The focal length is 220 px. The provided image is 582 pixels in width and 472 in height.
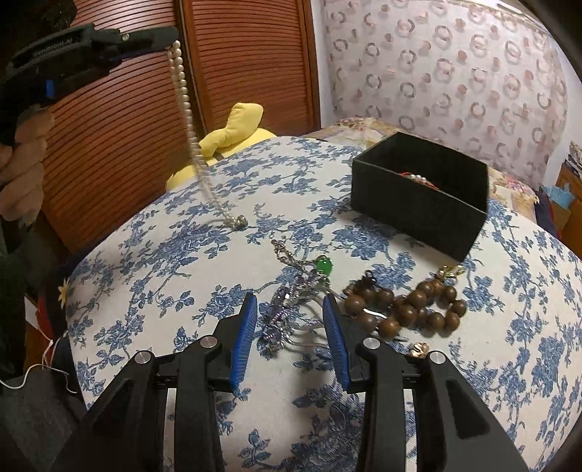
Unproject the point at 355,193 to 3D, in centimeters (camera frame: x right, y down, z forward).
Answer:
(6.4, -5.0, 20.7)

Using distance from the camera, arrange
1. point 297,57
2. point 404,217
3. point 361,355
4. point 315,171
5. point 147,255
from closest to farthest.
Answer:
point 361,355 → point 404,217 → point 147,255 → point 315,171 → point 297,57

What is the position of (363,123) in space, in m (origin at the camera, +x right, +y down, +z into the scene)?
(0.443, -0.739, 1.161)

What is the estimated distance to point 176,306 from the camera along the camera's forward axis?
164 mm

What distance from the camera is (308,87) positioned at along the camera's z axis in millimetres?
1079

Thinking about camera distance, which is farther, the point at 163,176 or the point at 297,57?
the point at 297,57

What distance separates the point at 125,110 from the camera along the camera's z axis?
1.616ft

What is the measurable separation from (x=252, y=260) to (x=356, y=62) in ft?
7.284

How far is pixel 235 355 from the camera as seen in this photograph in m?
0.075

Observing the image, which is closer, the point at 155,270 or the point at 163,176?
the point at 155,270

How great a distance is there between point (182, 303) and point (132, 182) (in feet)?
2.381

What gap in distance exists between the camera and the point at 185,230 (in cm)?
23.4

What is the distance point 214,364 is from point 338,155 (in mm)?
329

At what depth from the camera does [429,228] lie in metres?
0.167

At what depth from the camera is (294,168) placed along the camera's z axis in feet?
0.997

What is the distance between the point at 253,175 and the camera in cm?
30.2

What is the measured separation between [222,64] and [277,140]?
62.1cm

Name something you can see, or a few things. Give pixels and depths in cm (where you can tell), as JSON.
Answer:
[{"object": "wooden beads", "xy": [404, 308], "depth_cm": 11.9}, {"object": "pearl necklace", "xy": [187, 113]}, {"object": "purple hairpin", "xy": [282, 319], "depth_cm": 14.9}, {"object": "black box", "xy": [418, 195], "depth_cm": 15.7}, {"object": "flowered bed", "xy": [508, 326]}]
